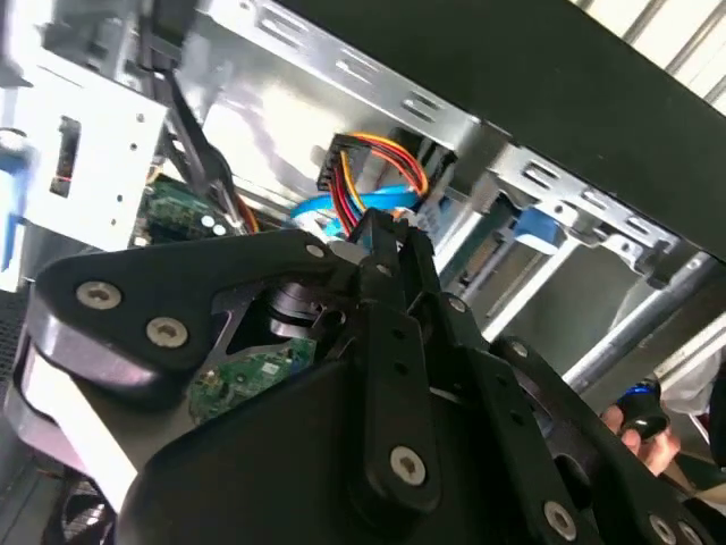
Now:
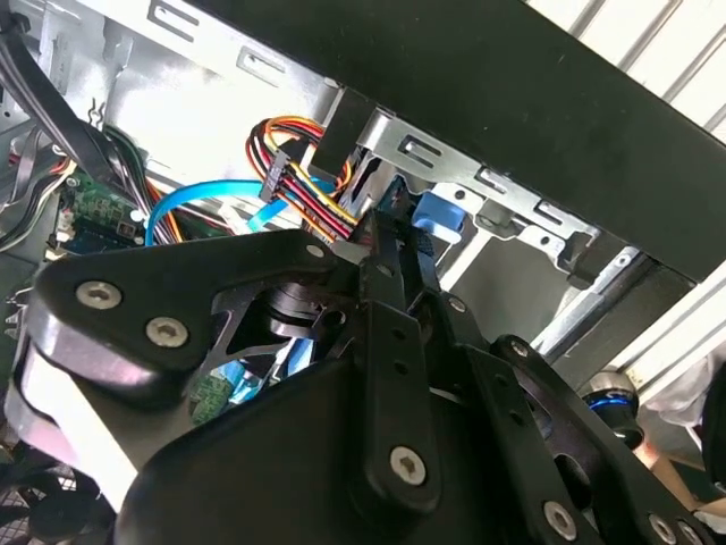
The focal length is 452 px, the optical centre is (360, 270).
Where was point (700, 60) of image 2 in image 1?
out of view
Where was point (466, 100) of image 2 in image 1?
[587, 135]
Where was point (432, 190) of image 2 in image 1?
[535, 205]
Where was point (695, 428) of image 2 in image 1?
[701, 416]
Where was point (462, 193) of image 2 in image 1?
[560, 207]
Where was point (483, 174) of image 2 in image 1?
[588, 193]
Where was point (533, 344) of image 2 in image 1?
[608, 337]
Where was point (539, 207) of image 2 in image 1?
[630, 219]
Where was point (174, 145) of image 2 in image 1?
[242, 155]
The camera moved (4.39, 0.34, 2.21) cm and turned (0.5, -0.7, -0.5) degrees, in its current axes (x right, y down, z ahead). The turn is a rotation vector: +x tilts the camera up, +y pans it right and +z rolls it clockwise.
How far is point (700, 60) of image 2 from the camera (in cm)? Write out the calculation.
Same point in image 1: out of view, so can't triangulate
Estimated depth ≈ 27.4 cm
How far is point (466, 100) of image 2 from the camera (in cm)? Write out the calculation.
Same point in image 1: (587, 135)
Lens distortion: small
Without the rotation = (587, 135) rotated by (-0.5, 0.7, 0.5) degrees = (595, 140)
Parallax in x = 595 − 466 = 129 px
Pixels from centre = 595 − 360 = 235 px
Depth = (focal length × move right − pixels from centre × move ahead) ÷ parallax = (452 × 4.39 − 235 × 2.21) ÷ 129 = (1984.28 − 519.35) ÷ 129 = 1464.93 ÷ 129 = 11.4 cm
